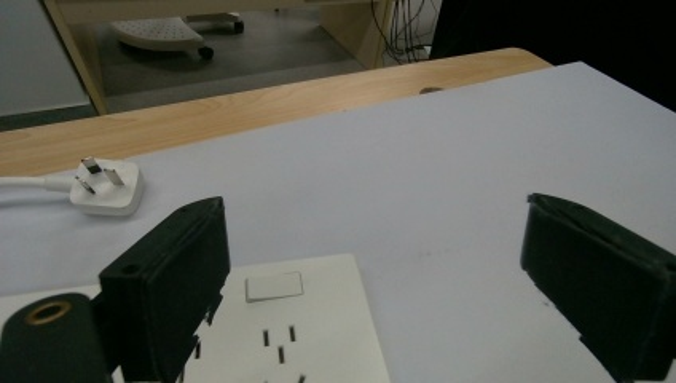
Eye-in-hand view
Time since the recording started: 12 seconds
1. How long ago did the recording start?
12 seconds ago
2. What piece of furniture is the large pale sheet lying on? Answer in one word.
Table
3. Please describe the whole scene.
Two black gripper fingers reach in from the left and right over a pale sheet covering most of a light wooden surface. Between and below them is a white panel with slots and a rectangular switch, and a white cable end with metal prongs lies to the left. Behind are more wooden furniture, a grey floor, a pale base on wheels and some dark cables.
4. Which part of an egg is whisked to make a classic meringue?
The egg white
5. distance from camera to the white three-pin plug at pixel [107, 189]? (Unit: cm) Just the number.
22.4
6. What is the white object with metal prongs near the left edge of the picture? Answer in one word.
Plug
